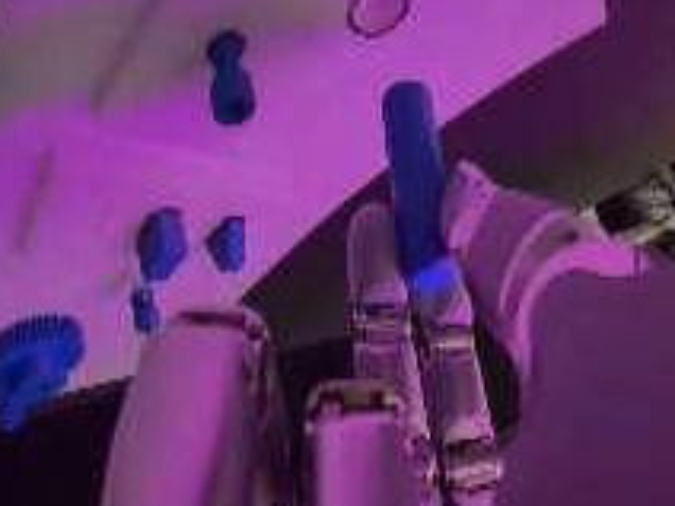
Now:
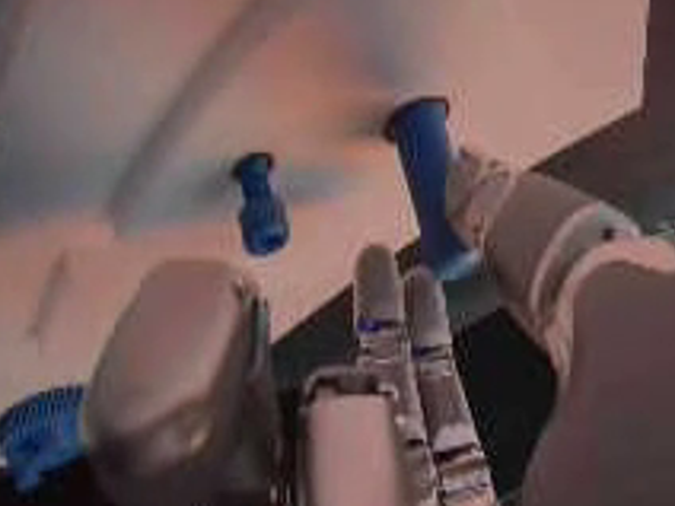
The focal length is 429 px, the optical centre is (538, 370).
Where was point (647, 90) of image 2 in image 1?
[612, 3]
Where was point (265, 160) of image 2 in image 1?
[237, 41]
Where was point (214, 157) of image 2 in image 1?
[190, 34]
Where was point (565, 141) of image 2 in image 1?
[532, 57]
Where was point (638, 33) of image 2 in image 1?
out of view
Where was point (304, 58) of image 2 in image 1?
out of view
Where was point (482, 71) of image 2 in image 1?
out of view
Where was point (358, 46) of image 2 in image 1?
out of view
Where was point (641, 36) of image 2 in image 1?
out of view
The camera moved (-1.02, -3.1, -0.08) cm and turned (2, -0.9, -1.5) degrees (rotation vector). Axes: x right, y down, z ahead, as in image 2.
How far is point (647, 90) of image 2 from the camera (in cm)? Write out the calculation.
Same point in image 1: (612, 3)
Lens distortion: too large to triangulate
Estimated depth ≈ 19.8 cm
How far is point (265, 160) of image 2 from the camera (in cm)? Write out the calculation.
Same point in image 1: (237, 41)
Lens distortion: too large to triangulate
Estimated depth ≈ 9.8 cm
